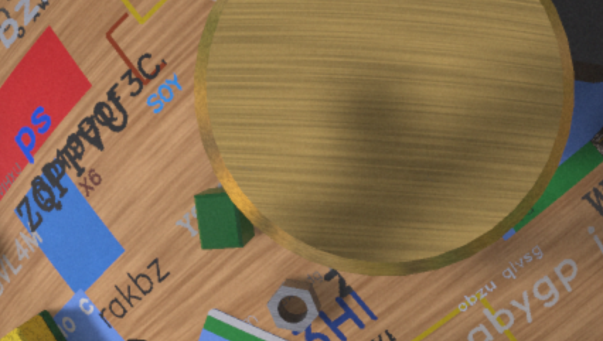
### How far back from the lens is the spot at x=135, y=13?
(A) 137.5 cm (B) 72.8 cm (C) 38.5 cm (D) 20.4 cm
D

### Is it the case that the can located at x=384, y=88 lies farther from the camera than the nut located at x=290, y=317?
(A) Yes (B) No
B

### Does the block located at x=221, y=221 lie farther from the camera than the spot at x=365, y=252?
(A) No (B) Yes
B

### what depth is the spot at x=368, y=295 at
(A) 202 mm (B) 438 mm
A

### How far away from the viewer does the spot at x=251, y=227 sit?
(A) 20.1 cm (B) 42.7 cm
A

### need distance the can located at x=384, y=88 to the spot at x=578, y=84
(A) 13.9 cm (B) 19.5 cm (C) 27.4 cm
A

